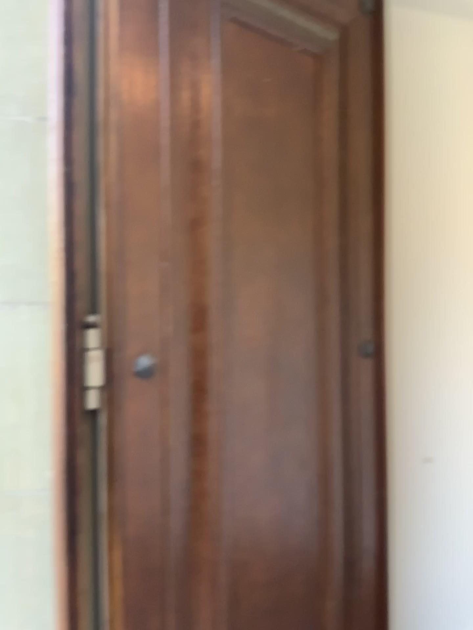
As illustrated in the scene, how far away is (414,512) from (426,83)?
6.17 ft

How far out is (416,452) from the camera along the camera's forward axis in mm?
2340

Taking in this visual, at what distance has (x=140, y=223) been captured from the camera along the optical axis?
1.39 m

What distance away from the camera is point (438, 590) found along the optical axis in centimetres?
236

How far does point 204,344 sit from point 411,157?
1416mm

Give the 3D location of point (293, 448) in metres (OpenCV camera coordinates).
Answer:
(0.19, 0.46, 1.75)

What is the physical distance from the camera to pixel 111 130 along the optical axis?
134cm

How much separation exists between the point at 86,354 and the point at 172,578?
0.65 metres

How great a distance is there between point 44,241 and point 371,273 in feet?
3.93

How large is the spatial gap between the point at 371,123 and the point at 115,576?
1741 millimetres

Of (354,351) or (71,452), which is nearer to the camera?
(71,452)

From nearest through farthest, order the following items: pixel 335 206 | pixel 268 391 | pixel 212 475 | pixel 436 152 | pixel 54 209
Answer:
pixel 54 209 < pixel 212 475 < pixel 268 391 < pixel 335 206 < pixel 436 152

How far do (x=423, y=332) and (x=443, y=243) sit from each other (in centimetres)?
41

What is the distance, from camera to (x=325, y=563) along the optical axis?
185cm

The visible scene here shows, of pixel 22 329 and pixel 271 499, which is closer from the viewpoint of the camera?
pixel 22 329

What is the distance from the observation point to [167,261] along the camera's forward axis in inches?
57.0

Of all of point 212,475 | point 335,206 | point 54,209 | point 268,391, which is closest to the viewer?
point 54,209

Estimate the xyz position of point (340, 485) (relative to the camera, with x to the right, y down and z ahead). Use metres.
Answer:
(0.37, 0.63, 1.90)

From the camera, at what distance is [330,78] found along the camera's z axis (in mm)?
1894

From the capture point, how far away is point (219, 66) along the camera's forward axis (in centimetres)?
155

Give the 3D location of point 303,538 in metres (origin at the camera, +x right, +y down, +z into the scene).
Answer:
(0.22, 0.77, 1.78)

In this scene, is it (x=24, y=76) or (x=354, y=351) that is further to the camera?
(x=354, y=351)

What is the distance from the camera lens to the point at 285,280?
5.70 ft
